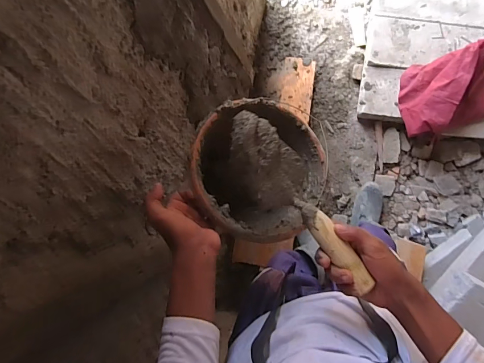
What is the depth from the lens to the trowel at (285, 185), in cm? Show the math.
Edge pixels: (252, 111), (357, 296)
Real size across the view ~ 30.5 cm
Apparent size = sqrt((357 - 252)**2 + (296 - 111)**2) = 213 px
Focal length ~ 350 px
Distance from the camera = focal length * real size / apparent size = 350 * 30.5 / 213 = 50.1 cm
